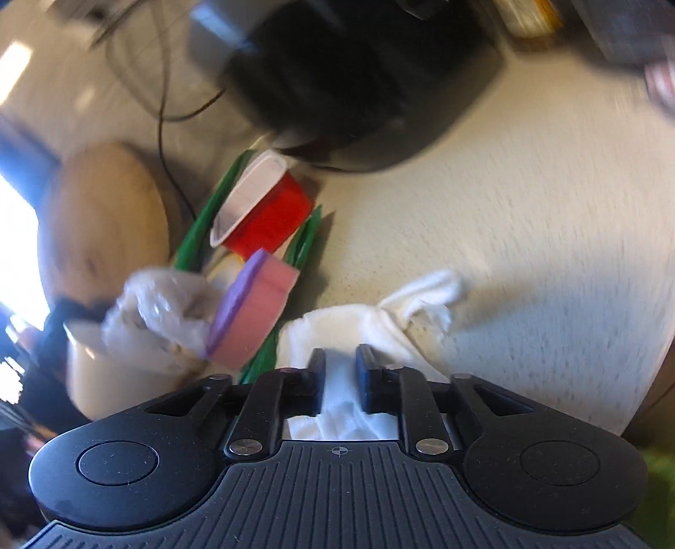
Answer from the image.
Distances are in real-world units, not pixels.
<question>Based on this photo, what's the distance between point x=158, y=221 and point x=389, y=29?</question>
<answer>That's roughly 38.2 cm.</answer>
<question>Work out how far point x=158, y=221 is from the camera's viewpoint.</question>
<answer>38.6 cm.</answer>
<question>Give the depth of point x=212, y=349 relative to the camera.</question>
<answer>Point x=212, y=349 sits about 19.2 cm away.</answer>
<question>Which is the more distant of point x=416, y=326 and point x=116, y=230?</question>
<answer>Point x=116, y=230 is the more distant one.</answer>
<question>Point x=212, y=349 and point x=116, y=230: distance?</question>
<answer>I'd say 34.2 cm.</answer>
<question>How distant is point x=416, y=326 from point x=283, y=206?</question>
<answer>Somewhere around 20.5 cm.</answer>
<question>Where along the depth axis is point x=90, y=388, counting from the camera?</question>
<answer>Depth: 19.5 cm.</answer>
